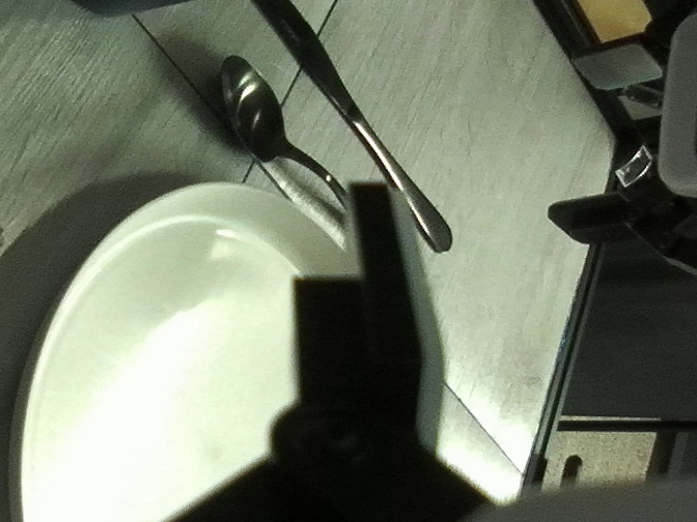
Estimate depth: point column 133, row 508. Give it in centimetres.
48.6
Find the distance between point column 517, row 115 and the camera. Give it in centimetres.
80.0
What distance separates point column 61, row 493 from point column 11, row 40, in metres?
0.192
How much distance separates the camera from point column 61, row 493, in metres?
0.455
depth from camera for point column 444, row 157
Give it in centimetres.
72.0
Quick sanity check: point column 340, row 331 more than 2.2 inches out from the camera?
Yes.
